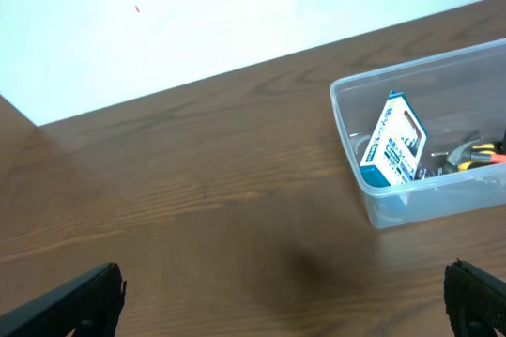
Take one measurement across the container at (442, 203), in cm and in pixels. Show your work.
Actual size ≈ 19.7 cm
Edges: (457, 50), (493, 205)
Size in pixels = sqrt((493 - 457)^2 + (205 - 50)^2) = 159 px
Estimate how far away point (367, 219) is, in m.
0.38
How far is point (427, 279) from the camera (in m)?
0.32
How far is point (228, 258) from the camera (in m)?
0.38
